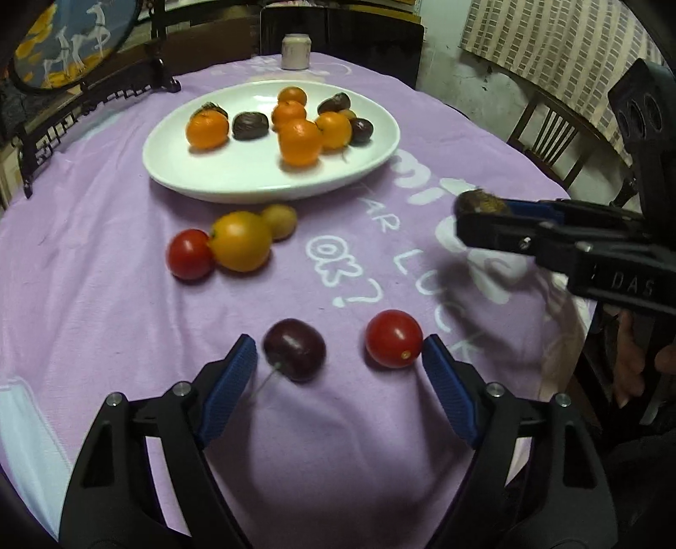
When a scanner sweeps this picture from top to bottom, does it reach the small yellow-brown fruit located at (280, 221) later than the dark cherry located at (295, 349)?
no
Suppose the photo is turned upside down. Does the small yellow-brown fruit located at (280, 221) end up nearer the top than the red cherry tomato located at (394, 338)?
no
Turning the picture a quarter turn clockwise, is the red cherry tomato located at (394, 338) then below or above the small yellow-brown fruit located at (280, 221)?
below
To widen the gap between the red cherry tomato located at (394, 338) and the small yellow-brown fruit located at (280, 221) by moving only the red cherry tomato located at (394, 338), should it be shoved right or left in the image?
right
